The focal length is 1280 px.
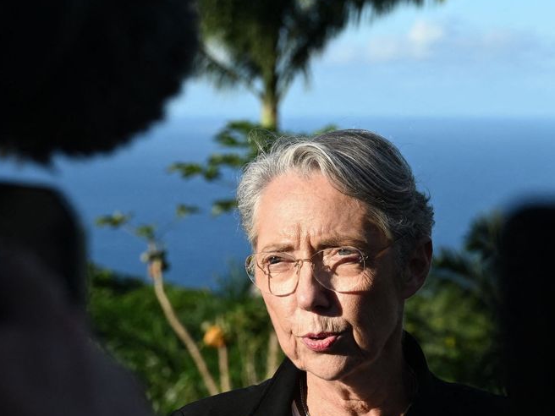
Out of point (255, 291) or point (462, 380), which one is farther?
point (255, 291)

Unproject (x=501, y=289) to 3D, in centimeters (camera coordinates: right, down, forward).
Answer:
(19, 7, 110)

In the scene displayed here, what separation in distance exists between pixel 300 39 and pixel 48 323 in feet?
43.9

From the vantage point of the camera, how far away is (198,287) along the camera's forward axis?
9440mm

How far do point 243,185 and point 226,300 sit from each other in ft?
17.1

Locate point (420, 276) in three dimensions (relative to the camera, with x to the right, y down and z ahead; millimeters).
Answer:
(359, 174, 3215)

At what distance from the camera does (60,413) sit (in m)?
0.80

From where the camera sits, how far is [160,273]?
6887mm

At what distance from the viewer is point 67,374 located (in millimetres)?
816

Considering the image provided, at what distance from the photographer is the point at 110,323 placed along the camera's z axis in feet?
28.7

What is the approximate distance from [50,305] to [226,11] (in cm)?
1225

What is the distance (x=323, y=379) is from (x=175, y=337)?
5367 mm

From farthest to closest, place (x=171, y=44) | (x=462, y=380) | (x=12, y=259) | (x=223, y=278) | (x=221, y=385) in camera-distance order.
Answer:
1. (x=223, y=278)
2. (x=221, y=385)
3. (x=462, y=380)
4. (x=171, y=44)
5. (x=12, y=259)

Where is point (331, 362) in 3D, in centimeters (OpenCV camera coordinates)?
(13, 36, 301)

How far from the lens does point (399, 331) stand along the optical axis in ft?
10.4

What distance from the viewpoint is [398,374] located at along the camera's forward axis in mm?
3116

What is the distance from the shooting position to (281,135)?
3424 mm

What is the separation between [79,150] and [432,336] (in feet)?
17.9

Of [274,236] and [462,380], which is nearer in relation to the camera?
[274,236]

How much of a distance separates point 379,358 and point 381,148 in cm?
51

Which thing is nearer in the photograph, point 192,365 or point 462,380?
point 462,380

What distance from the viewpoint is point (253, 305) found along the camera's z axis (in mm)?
7529

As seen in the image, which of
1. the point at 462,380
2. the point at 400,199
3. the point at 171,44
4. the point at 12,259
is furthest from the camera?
the point at 462,380
